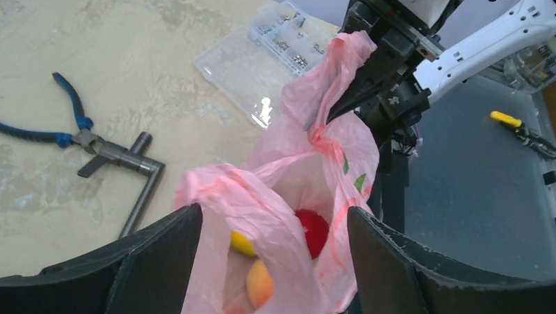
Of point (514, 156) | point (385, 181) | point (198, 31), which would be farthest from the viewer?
point (514, 156)

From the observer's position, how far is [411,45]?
0.684ft

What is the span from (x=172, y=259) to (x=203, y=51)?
545 mm

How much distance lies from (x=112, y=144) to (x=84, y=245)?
14.1 centimetres

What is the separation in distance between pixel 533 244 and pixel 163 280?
2.533 ft

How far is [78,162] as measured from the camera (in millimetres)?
440

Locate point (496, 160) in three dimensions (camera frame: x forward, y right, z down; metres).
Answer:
(0.676, 0.512, 0.007)

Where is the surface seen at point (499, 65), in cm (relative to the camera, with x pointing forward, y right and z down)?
(84.8, 64.7, -26.6)

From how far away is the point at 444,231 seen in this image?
55.2 centimetres

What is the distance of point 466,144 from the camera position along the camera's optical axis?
671 mm

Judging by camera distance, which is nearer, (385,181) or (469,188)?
(385,181)

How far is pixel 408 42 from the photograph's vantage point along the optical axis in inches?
8.22

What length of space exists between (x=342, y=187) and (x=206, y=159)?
272 millimetres

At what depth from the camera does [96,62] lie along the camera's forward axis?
0.516 metres

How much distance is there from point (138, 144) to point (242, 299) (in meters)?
0.273

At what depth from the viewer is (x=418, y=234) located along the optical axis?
1.756ft

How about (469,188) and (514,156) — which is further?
(514,156)

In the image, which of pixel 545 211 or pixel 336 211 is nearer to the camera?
pixel 336 211

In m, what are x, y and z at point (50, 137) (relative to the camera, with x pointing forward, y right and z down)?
(0.429, -0.318, -0.028)

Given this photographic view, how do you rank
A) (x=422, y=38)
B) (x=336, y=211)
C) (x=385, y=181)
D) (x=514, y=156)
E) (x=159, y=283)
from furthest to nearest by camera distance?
(x=514, y=156), (x=385, y=181), (x=336, y=211), (x=422, y=38), (x=159, y=283)

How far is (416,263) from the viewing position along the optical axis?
3.05 inches

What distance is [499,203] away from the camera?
622 mm

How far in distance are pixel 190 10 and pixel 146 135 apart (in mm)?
313
